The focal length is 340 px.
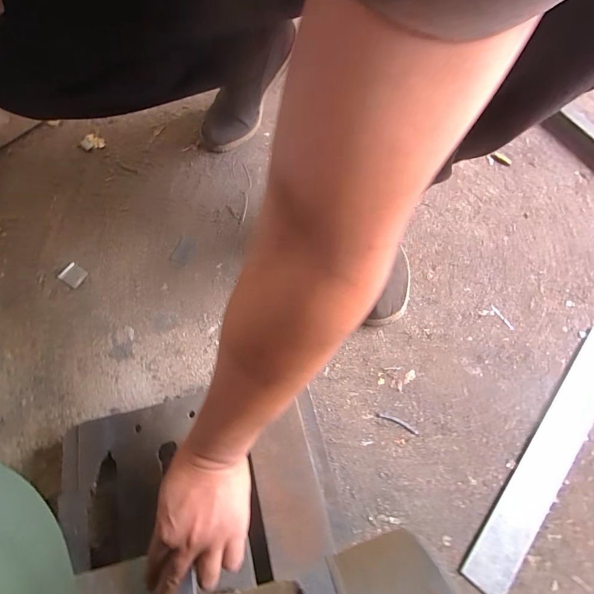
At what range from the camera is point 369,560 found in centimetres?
17.3

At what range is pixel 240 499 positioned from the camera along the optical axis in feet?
1.095

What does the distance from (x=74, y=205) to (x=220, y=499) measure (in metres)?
0.579

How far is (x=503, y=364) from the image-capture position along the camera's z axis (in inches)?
20.19

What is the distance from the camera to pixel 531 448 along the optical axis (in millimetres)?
473

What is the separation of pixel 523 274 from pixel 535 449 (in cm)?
26.5

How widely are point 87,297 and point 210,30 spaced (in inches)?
16.98

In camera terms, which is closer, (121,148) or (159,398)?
(159,398)

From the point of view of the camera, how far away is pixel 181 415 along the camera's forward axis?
416 millimetres

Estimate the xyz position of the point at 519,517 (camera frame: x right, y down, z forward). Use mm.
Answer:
(279, 278, 439)

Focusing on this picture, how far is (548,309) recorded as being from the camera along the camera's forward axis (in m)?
0.547

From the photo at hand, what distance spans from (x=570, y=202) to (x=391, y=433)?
526 mm

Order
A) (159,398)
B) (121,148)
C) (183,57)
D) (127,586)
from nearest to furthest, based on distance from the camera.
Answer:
(127,586) → (183,57) → (159,398) → (121,148)

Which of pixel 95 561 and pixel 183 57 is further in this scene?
pixel 183 57

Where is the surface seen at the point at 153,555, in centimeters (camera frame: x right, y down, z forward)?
(-14.0, 25.1, 32.0)

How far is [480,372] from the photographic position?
0.507 meters

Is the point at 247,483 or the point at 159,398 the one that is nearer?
the point at 247,483

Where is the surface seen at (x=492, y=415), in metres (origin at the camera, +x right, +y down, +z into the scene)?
(0.271, 0.166, 0.485)

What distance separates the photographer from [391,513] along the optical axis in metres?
0.434

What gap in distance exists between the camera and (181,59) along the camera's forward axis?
0.420m

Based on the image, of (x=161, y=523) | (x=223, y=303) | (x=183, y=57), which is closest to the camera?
(x=161, y=523)

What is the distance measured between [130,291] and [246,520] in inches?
15.13

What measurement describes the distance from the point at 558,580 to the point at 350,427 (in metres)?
0.293
